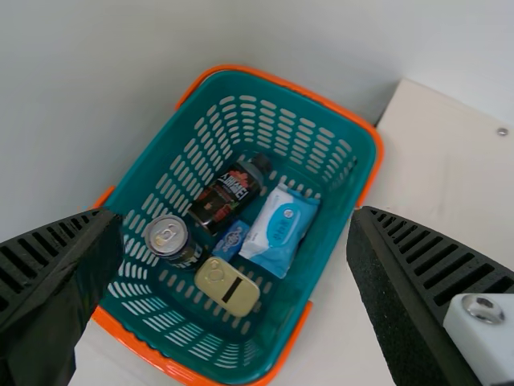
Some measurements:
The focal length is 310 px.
The z-distance from the camera to the small blue box @ (x=231, y=240) is 0.529 m.
Out of the basket @ (x=371, y=153) and the white-blue packet @ (x=281, y=229), the one further from the camera is the white-blue packet.
Of the can @ (x=173, y=240) and the dark bottle @ (x=229, y=193), the lower depth value goes to the can.
The direct distance between the can @ (x=173, y=240) and the small blue box @ (x=231, y=240) works out to 0.145 m.
The true length of the yellow tin @ (x=227, y=286), not its pixel size, is 0.100 m.
